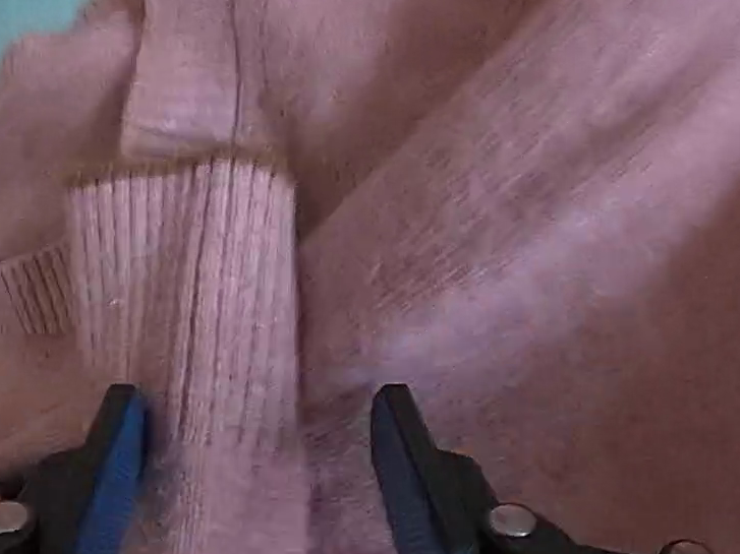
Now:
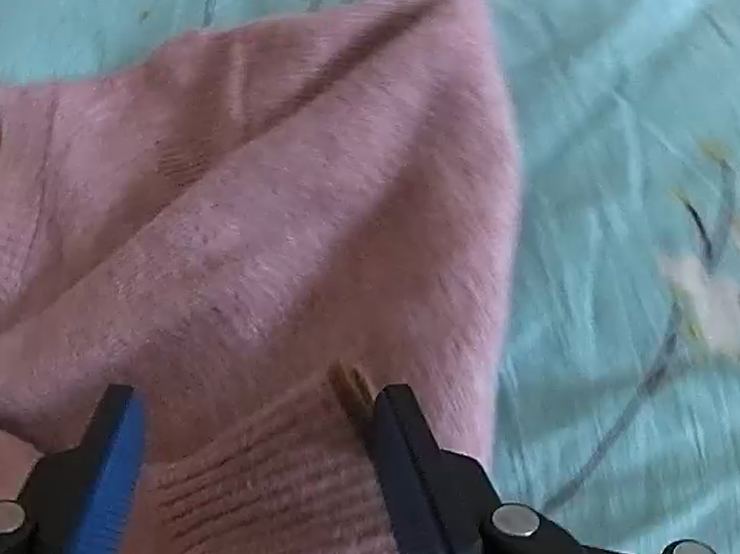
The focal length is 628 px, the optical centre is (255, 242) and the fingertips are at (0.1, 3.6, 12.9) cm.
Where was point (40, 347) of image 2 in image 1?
[324, 302]
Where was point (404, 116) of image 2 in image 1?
out of view
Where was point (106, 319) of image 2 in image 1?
[457, 236]
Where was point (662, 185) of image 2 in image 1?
out of view
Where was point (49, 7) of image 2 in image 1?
out of view
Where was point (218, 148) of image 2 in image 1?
out of view
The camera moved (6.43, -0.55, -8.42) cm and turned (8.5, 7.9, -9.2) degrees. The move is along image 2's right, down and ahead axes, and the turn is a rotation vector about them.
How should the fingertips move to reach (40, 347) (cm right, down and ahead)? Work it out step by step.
Same point in image 1: (324, 302)
Lens distortion: small
Corrected for the turn = (324, 302) rotated by (-8.5, -7.9, 9.2) degrees = (220, 401)
Shift in x = 220 - 40 = 180 px
Pixels from centre = 220 - 255 = -35 px
Depth = (focal length * move right - pixels from centre * move ahead) / shift = (628 * 6.43 - (-35) * (-8.42)) / 180 = (4038.04 - 294.7) / 180 = 3743.34 / 180 = 20.8 cm
Right of the camera ≈ -7.5 cm
Down from the camera ≈ 3.7 cm
Offset = (right, down, depth) - fingertips = (-7.5, 3.7, 20.8) - (0.1, 3.6, 12.9) = (-7.6, 0.1, 7.9) cm
Between the fingers? no
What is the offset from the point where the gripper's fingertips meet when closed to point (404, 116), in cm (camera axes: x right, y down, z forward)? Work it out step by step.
Same point in image 1: out of view, so can't triangulate
Depth by eye ≈ 16.0 cm
Right of the camera = (x - centre x) * depth / focal length = (404 - 255) * 16.0 / 628 = 3.8 cm
Down from the camera = (y - centre y) * depth / focal length = (116 - 242) * 16.0 / 628 = -3.2 cm
Offset = (right, down, depth) - fingertips = (3.8, -3.2, 16.0) - (0.1, 3.6, 12.9) = (3.7, -6.8, 3.1) cm
Between the fingers? no
